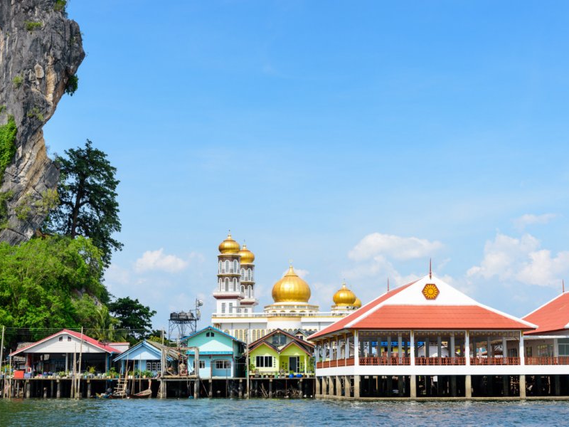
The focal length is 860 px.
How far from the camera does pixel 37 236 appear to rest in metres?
72.8

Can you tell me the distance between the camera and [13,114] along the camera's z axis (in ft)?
234

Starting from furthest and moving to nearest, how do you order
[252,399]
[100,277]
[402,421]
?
[100,277] → [252,399] → [402,421]

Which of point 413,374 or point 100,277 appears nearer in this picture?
point 413,374

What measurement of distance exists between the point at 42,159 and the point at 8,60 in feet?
29.0

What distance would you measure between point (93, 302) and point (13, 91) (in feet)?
63.3

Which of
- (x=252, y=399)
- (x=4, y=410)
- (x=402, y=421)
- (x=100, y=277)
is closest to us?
(x=402, y=421)

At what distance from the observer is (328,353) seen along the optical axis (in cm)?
6894

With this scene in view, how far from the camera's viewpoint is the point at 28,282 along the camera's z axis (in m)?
60.9

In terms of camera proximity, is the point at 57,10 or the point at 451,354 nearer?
the point at 451,354

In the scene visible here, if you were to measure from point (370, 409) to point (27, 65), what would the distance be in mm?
45569

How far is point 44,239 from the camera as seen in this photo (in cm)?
7330

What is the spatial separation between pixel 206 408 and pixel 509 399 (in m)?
17.4

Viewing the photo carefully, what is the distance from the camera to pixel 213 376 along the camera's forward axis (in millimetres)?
62746

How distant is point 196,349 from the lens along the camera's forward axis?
59089mm

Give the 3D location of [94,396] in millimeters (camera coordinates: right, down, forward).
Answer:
(-13022, 12536, 58520)

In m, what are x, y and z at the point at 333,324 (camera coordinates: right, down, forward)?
(3.25, 7.31, 56.16)

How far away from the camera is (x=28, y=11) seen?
244ft

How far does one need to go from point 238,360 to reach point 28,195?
22236 millimetres

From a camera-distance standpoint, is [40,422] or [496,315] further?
[496,315]

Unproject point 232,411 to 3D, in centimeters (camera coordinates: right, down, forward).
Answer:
(-272, 1044, 4506)

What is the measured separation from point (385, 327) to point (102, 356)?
24.4 m

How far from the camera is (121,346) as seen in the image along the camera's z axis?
65.4m
